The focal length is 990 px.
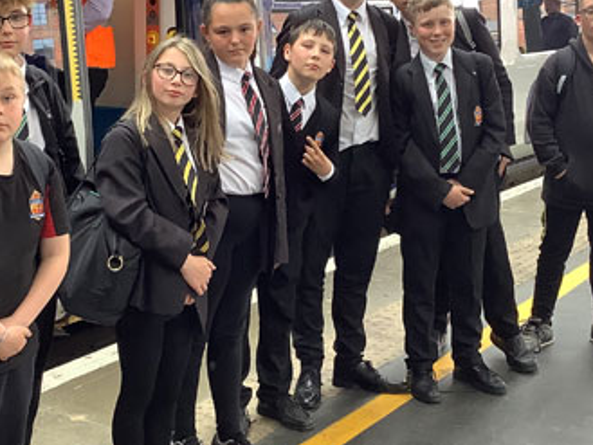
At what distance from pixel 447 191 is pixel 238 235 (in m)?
1.16

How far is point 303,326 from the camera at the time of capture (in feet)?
14.2

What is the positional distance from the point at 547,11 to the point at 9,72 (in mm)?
8146

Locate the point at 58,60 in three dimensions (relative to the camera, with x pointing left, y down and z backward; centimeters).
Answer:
(116, -79, -476)

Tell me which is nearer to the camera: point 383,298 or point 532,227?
point 383,298

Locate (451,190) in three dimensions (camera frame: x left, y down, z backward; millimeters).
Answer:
(-655, -137, -4238)

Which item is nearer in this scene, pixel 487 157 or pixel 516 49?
pixel 487 157

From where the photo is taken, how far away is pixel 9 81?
2530 millimetres

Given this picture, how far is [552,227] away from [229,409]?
2.23 meters

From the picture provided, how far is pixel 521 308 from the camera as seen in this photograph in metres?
5.74

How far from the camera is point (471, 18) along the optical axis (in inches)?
187

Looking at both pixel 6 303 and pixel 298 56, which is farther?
pixel 298 56

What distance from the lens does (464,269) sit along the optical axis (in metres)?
4.47

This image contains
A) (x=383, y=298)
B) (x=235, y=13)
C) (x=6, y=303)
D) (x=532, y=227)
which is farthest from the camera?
(x=532, y=227)

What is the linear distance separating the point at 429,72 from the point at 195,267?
1660 millimetres

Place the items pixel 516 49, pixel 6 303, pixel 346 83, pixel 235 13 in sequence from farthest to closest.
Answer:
pixel 516 49
pixel 346 83
pixel 235 13
pixel 6 303

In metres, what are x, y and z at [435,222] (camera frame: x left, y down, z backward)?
(-0.61, 0.00, -4.38)

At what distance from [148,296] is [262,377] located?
1246 mm

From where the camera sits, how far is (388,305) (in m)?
5.85

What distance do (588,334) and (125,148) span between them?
3.24m

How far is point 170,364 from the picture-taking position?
10.5 ft

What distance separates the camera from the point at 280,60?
4092mm

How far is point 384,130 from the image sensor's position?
4.32 meters
